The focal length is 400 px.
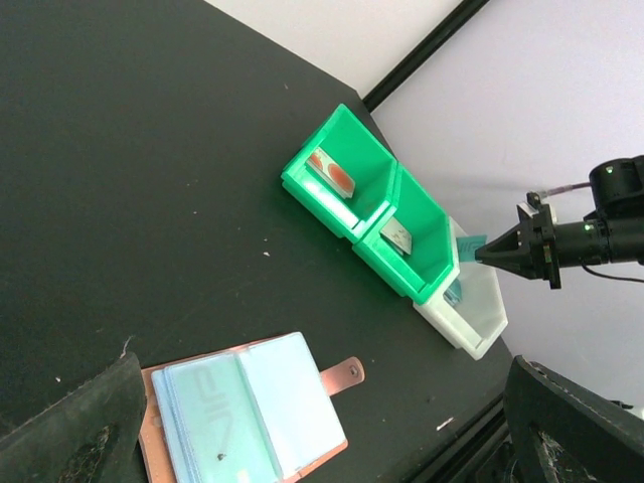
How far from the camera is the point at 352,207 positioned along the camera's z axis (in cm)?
54.9

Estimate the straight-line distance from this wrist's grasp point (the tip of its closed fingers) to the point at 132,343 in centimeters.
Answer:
20.2

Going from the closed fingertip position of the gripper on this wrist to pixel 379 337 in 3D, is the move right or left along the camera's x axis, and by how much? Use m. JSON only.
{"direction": "right", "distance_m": 0.063}

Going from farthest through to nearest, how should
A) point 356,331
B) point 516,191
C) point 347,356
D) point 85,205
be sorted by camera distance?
point 516,191, point 356,331, point 347,356, point 85,205

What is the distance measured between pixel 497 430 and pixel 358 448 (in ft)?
0.880

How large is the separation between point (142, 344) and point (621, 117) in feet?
2.650

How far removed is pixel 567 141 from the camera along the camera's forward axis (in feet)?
2.368

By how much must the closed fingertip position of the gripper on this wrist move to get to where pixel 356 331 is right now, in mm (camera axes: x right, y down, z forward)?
(35, 61, 328)

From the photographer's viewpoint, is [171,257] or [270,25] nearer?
[171,257]

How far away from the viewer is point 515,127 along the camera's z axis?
78.0cm

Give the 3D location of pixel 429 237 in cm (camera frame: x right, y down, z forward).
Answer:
(16.0, -0.9, 59.9)

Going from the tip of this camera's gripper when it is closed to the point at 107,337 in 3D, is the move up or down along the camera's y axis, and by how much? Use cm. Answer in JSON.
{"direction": "down", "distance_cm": 2.5}

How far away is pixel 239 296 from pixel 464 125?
2.298 feet

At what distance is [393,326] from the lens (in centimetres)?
48.1

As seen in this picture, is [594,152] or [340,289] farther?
[594,152]

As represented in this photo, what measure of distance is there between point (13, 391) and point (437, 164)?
0.836 metres

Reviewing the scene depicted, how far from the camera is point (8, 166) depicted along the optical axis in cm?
25.8

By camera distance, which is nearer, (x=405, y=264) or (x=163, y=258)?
(x=163, y=258)

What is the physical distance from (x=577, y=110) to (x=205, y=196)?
69.7 cm

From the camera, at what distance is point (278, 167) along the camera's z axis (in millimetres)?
496

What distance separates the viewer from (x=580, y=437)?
2.67 inches

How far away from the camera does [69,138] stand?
304 mm

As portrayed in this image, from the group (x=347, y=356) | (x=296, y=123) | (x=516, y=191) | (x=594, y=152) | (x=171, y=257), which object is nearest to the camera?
(x=171, y=257)

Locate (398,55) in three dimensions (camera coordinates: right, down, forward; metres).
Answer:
(0.177, -0.441, 0.920)

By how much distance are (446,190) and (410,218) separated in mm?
280

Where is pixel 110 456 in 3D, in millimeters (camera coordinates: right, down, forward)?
(-44, 44, 81)

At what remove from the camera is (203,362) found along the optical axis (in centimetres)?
26.6
